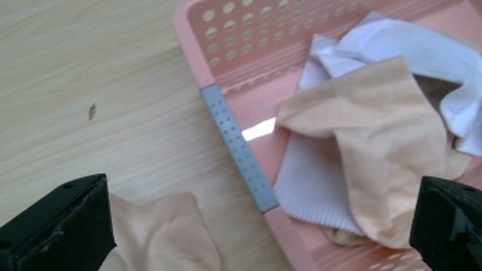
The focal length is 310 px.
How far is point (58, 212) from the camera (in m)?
0.068
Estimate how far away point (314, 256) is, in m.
0.225
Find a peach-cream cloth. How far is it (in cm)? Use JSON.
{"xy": [167, 251], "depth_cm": 22.7}
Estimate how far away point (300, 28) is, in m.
0.264
